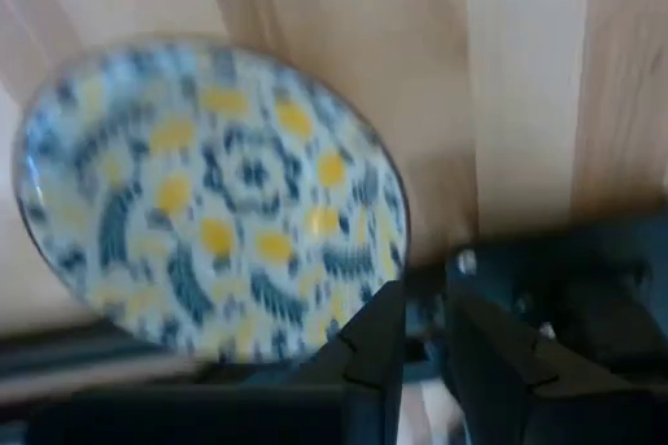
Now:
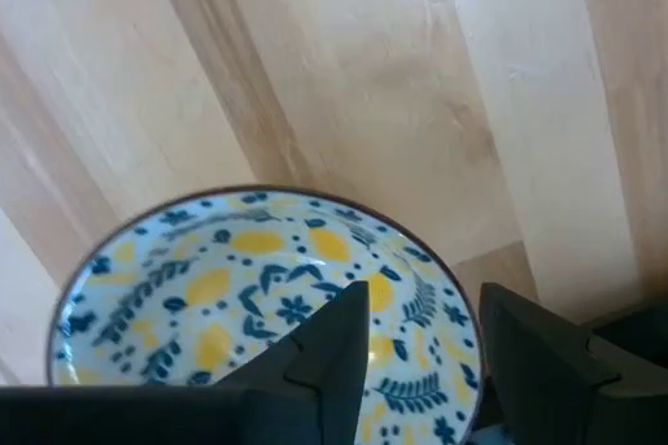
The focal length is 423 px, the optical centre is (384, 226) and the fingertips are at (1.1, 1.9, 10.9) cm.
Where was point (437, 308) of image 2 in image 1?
[379, 192]
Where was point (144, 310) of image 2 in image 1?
[109, 146]
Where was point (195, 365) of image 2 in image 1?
[154, 204]
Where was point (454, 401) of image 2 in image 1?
[379, 271]
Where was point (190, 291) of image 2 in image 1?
[154, 136]
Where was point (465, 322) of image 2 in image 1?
[398, 208]
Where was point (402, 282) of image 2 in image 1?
[355, 166]
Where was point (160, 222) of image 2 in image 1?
[126, 61]
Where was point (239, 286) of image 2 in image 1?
[203, 140]
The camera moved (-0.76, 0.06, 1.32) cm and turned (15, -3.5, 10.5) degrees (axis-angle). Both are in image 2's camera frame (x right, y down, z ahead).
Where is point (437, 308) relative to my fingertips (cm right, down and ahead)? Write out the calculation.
Same point in image 1: (379, 192)
Lens distortion: small
Corrected for the turn = (379, 192) rotated by (-15, 3.5, -10.5) degrees = (409, 302)
Shift in x = 409 − 437 = -28 px
Pixels from centre = 409 − 384 = 25 px
Depth = (focal length × move right − pixels from centre × move ahead) / shift = (423 × (-0.76) − 25 × 1.32) / (-28) = (-321.48 − 33) / (-28) = -354.48 / (-28) = 12.7 cm
Right of the camera = (x − centre x) × depth / focal length = (437 − 384) × 12.7 / 423 = 1.6 cm
Down from the camera = (y − centre y) × depth / focal length = (308 − 226) × 12.7 / 423 = 2.5 cm
Offset = (right, down, depth) − fingertips = (1.6, 2.5, 12.7) − (1.1, 1.9, 10.9) = (0.5, 0.6, 1.8) cm
Between the fingers? maybe
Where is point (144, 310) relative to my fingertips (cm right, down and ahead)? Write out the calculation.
Same point in image 1: (109, 146)
Lens distortion: small
Corrected for the turn = (109, 146) rotated by (-15, 3.5, -10.5) degrees = (145, 305)
Shift in y = 305 − 310 = -5 px, too small to triangulate
Estimated depth ≈ 13.0 cm
Right of the camera = (x − centre x) × depth / focal length = (144 − 384) × 13.0 / 423 = -7.4 cm
Down from the camera = (y − centre y) × depth / focal length = (310 − 226) × 13.0 / 423 = 2.6 cm
Offset = (right, down, depth) − fingertips = (-7.4, 2.6, 13.0) − (1.1, 1.9, 10.9) = (-8.5, 0.7, 2.1) cm
Between the fingers? no
